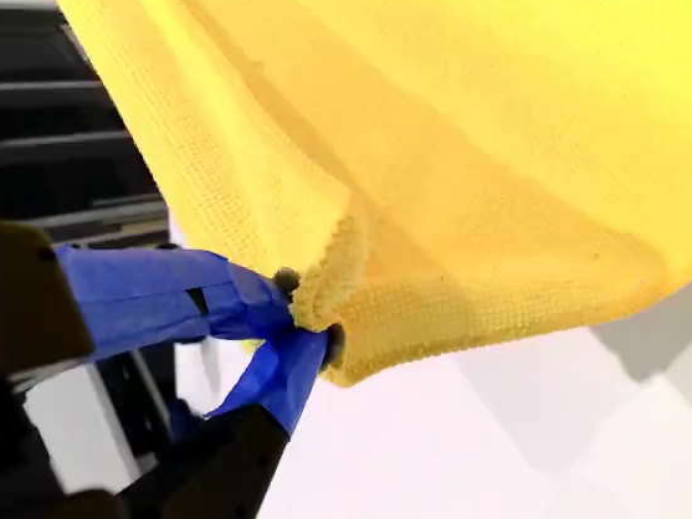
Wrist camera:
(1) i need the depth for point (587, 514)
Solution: 0.228 meters
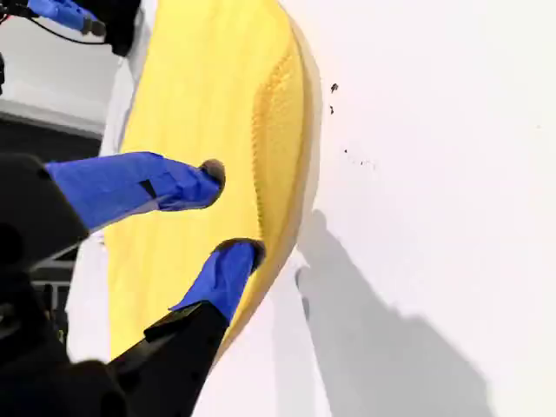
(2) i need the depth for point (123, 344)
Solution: 0.339 meters
